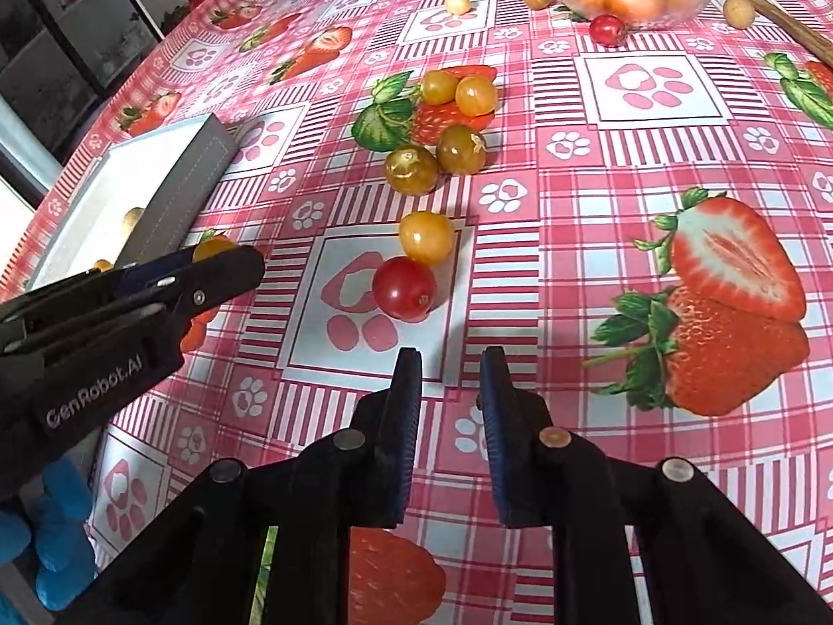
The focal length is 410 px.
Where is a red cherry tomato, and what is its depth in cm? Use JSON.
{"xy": [404, 285], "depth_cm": 13.5}
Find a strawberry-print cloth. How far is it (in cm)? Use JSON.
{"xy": [312, 196], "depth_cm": 20.2}
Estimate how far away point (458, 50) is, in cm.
24.7
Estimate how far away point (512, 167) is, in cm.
17.4
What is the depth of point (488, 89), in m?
0.187
